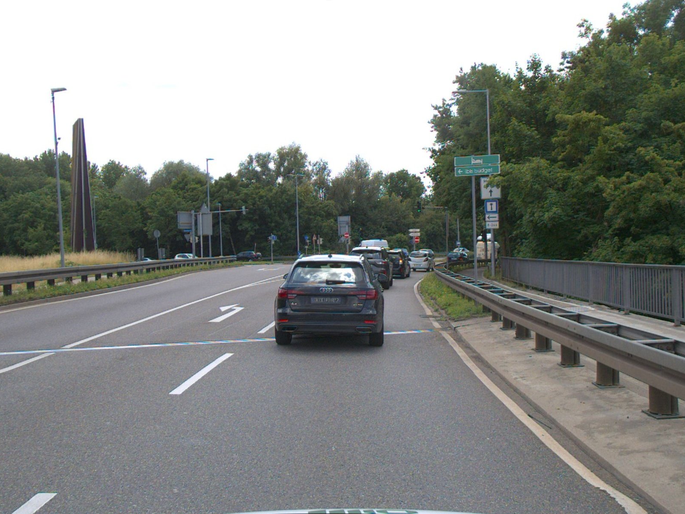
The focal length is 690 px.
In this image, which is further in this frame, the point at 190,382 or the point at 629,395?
the point at 190,382

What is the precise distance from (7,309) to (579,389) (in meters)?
14.2

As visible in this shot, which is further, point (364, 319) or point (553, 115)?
point (553, 115)

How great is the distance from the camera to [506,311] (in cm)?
1113

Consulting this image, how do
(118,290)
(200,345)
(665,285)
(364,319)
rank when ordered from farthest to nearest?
1. (118,290)
2. (665,285)
3. (200,345)
4. (364,319)

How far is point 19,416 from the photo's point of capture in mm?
6258

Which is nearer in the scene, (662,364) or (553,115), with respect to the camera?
(662,364)

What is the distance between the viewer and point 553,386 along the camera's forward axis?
24.7 feet

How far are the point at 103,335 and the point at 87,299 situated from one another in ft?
28.2

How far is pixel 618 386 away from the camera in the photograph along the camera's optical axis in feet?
23.4

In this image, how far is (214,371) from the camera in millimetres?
8745

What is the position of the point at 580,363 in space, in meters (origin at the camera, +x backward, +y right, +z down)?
(-8.53, 2.91, 1.24)

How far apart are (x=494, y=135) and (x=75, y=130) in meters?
38.8

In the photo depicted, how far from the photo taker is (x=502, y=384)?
8.02 meters

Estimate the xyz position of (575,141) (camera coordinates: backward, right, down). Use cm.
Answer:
(-2573, 861, -406)

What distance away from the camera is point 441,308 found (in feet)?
58.8

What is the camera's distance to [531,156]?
30.1 m

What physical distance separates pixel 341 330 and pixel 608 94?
21438 millimetres

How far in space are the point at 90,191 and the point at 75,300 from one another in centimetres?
4125

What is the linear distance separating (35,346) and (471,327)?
772cm

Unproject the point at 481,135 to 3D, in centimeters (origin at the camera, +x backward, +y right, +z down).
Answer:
(-3660, 735, -609)

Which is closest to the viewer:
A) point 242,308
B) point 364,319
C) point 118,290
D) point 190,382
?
point 190,382

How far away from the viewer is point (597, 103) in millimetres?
27987
